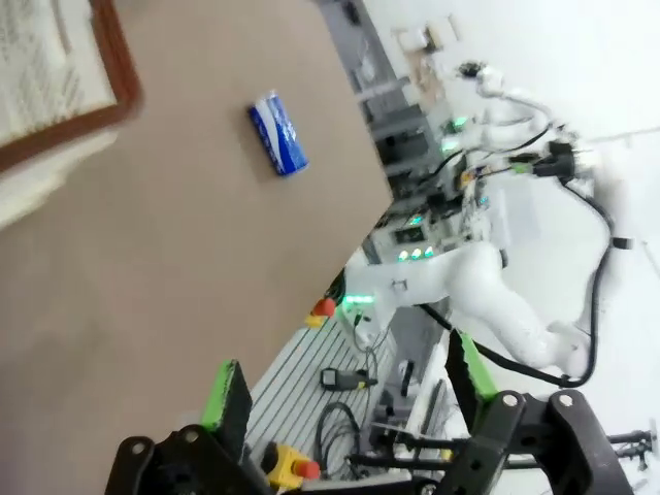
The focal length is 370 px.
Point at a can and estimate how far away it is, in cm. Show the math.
Location: (276, 133)
Edge pixels: (262, 142), (293, 128)
Size in pixels = √((293 − 262)² + (142 − 128)²) = 34 px
True size ≈ 5.4 cm
Depth = focal length × true size / size in pixels = 370 × 5.4 / 34 = 58.8 cm
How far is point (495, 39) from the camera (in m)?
3.08
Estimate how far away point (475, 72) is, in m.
2.19
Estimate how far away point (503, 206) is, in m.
2.55
